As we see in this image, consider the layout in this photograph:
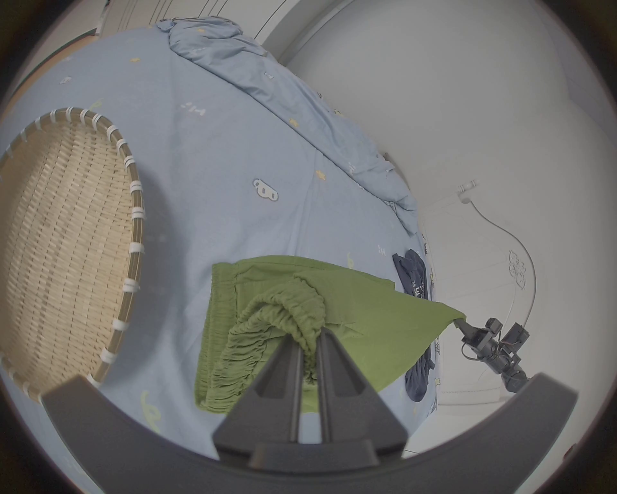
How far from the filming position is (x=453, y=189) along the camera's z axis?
1.016 metres

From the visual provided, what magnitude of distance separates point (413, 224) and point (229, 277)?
0.938 metres

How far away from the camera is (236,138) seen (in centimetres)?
27.1

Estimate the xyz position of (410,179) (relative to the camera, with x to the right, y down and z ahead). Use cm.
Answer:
(105.8, -70.0, 148.6)

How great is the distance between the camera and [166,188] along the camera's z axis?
16.9 centimetres

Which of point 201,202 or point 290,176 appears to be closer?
point 201,202

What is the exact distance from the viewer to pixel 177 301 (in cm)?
14.8

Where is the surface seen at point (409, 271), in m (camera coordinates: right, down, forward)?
(0.410, 0.098, 0.606)

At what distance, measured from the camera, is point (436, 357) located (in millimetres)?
658

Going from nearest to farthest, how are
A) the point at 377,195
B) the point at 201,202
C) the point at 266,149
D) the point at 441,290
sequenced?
the point at 201,202 → the point at 266,149 → the point at 377,195 → the point at 441,290

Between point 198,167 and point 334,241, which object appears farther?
point 334,241

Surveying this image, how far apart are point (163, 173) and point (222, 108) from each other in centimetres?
22.0

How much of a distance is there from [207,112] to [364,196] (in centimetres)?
52.8

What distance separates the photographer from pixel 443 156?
1.217 metres

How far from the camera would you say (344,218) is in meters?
0.430

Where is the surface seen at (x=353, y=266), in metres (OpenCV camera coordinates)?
(0.106, 0.046, 0.386)

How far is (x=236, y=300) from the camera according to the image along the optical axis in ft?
0.587

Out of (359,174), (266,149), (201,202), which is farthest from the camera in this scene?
(359,174)

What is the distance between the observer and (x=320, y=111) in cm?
44.6

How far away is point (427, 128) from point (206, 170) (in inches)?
68.64

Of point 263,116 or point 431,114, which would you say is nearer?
point 263,116

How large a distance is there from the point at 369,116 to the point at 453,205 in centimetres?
99.0

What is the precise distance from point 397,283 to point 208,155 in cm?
64.6
